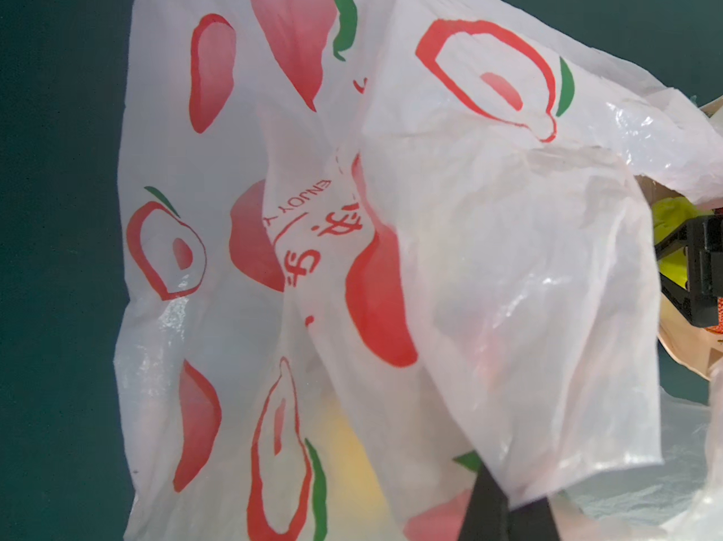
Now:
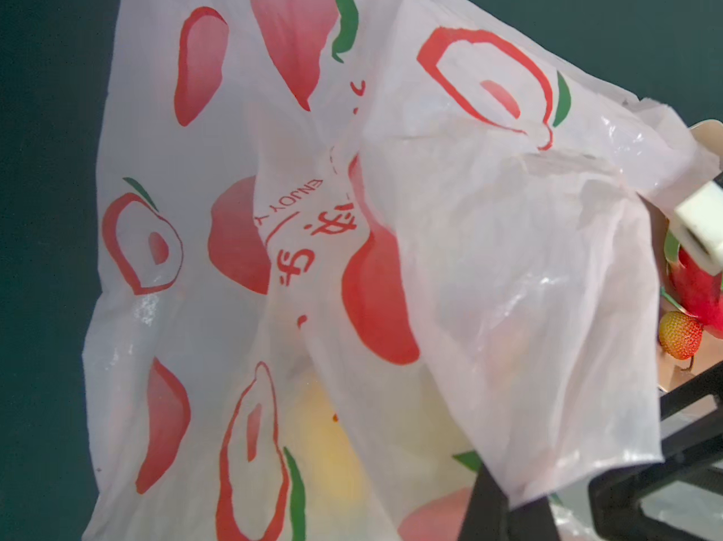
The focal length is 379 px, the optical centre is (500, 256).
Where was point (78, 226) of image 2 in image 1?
[103, 236]
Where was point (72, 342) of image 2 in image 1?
[102, 350]
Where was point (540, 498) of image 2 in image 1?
on the gripper
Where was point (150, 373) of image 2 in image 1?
[181, 376]
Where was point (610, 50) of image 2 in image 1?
[629, 34]
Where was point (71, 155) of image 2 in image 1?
[94, 167]
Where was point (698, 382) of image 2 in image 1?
moved
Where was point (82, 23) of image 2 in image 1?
[99, 34]
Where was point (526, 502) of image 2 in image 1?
on the gripper
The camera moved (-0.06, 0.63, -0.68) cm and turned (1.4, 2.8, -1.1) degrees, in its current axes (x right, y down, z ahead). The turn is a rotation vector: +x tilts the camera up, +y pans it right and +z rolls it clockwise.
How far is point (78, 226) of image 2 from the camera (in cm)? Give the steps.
In image 1: (103, 236)
Lens distortion: small
Corrected for the turn = (103, 236) rotated by (-1.4, -2.8, 1.1) degrees = (63, 236)
Disparity in x = 63 - 78 = -15 px
Pixels from centre = 63 - 500 = -437 px
Depth = (focal length * move right - pixels from centre * move ahead) / disparity = (379 * (-0.06) - (-437) * (-0.68)) / (-15) = (-22.74 - 297.16) / (-15) = -319.9 / (-15) = 21.3 cm
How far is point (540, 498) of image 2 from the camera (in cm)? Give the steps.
In image 1: it moves with the camera, so can't triangulate
Depth ~ 7.7 cm
